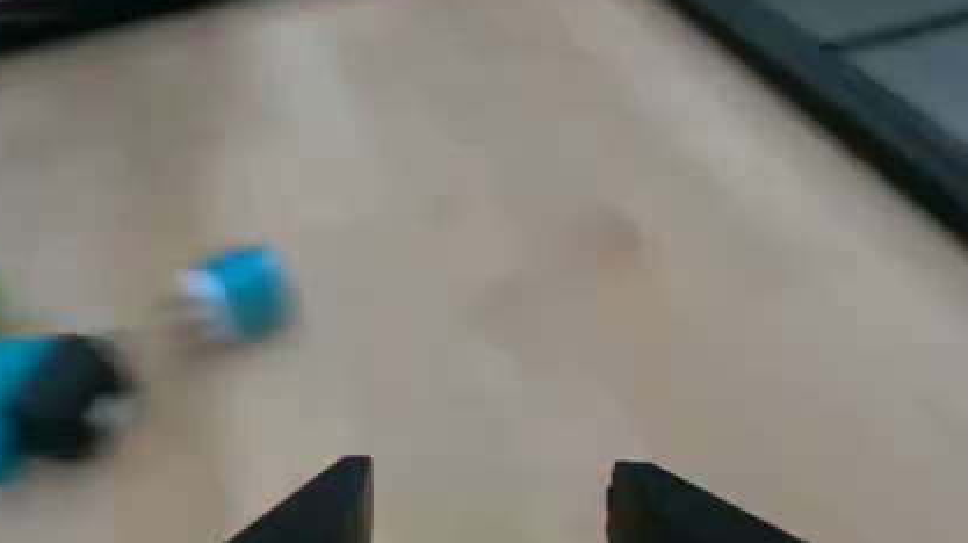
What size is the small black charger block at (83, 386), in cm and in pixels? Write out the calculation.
True size ≈ 4.7 cm
Endpoints: (32, 453), (113, 348)
Apparent size = √((113 - 32)² + (453 - 348)²) = 133 px
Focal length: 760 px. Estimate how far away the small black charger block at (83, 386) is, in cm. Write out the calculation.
Distance = focal length · true size / apparent size = 760 · 4.7 / 133 = 26.9 cm
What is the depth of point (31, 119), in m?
0.48
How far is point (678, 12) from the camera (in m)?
0.47
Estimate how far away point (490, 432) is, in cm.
26.9
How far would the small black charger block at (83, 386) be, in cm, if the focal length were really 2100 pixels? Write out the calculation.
Distance = focal length · true size / apparent size = 2100 · 4.7 / 133 = 74.2 cm
